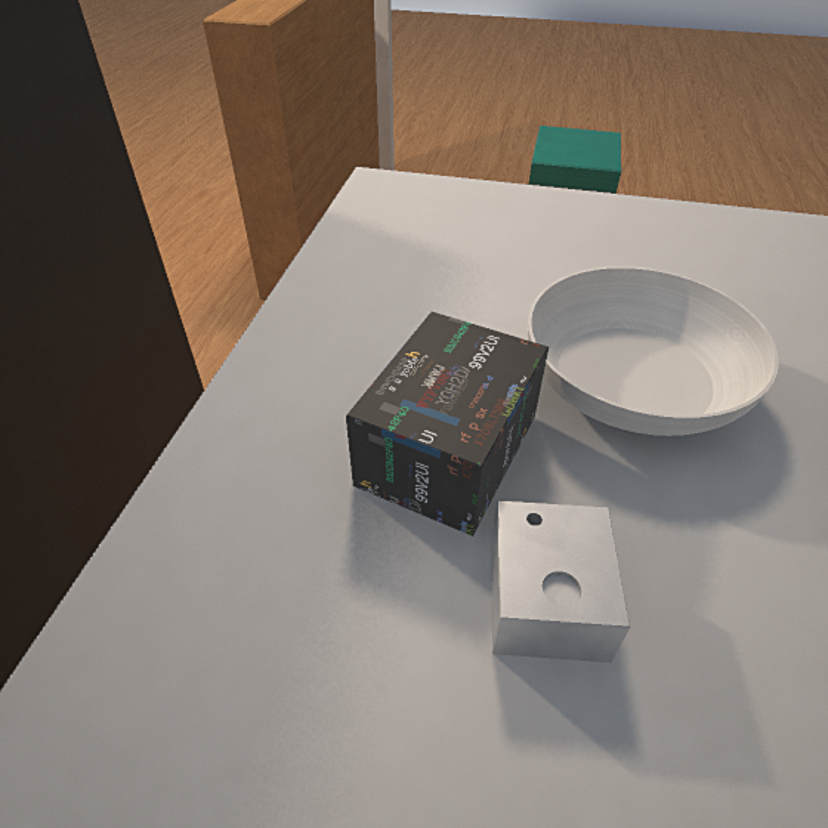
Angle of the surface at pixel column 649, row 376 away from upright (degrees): 90
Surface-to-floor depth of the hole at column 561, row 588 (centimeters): 0.4
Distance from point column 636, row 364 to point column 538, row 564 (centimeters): 22.8
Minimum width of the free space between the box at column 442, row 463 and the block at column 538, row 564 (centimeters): 1.0
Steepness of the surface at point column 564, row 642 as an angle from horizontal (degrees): 90
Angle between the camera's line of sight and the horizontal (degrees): 45
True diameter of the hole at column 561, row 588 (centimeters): 1.9
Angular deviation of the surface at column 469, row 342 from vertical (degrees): 90
